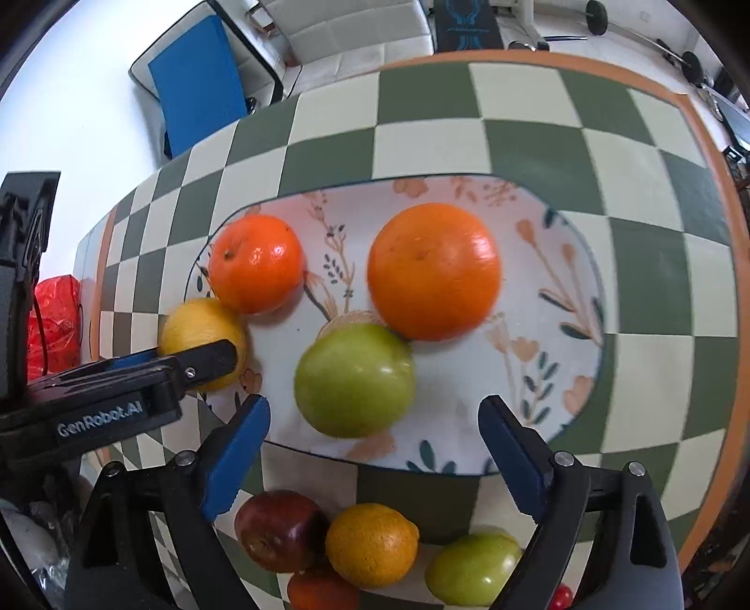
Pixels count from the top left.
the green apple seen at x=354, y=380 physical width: 5.1 cm.
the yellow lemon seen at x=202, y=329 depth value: 14.5 cm.
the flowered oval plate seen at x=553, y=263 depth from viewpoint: 12.8 cm.
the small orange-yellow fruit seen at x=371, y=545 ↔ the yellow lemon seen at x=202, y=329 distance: 15.1 cm.
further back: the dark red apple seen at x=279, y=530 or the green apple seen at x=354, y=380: The dark red apple.
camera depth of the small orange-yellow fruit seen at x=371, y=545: 11.8 cm.
